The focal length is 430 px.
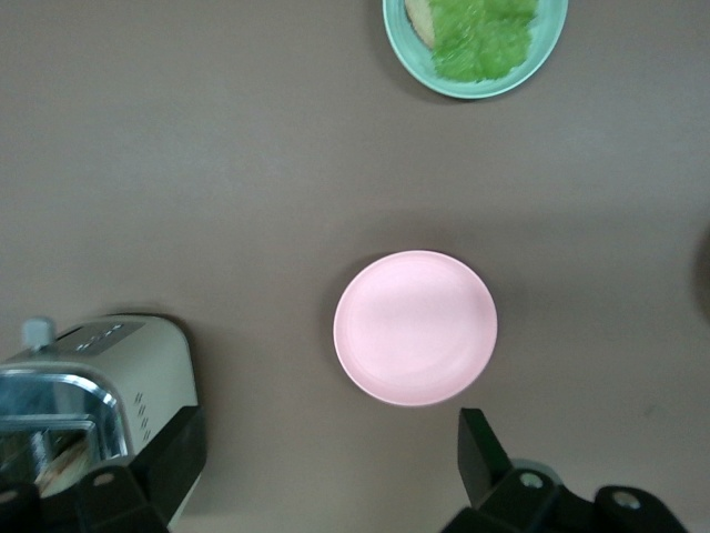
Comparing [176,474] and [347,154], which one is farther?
[347,154]

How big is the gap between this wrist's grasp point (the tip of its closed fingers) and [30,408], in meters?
0.35

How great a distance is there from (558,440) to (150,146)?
0.64m

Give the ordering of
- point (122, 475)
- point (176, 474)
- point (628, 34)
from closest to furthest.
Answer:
point (122, 475) < point (176, 474) < point (628, 34)

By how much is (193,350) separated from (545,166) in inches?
19.26

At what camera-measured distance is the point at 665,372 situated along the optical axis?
562 mm

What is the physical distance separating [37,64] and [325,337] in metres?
0.45

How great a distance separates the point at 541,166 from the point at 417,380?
11.97 inches

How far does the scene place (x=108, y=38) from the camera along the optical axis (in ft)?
1.56

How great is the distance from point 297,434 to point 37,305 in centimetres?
36.7

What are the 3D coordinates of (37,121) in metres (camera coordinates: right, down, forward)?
(-0.369, -0.172, 0.490)

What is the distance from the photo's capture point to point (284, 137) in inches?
19.60

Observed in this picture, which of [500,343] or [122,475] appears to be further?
[500,343]

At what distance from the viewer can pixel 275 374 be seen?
0.56 meters

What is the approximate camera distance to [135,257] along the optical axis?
522mm

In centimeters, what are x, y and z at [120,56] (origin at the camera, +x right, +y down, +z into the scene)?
(-26.7, -24.1, 47.8)

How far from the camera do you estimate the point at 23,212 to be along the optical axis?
509 mm

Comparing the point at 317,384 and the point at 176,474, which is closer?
the point at 176,474

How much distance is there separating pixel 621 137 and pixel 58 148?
66.1 cm

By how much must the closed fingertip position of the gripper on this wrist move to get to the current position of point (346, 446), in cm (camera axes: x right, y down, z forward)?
(-0.5, 17.4, 41.2)

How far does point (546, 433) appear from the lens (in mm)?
576

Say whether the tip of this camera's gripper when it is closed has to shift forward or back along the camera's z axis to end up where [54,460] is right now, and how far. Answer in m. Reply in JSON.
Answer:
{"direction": "forward", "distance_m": 0.224}

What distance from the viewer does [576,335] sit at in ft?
1.81

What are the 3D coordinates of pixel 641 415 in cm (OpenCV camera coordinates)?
(38.1, 19.4, 57.3)

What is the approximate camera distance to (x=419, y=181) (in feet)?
1.68

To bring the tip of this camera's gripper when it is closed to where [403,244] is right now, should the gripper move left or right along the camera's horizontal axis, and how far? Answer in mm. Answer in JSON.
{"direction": "right", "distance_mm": 65}

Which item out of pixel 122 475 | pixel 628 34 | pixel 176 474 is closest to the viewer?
pixel 122 475
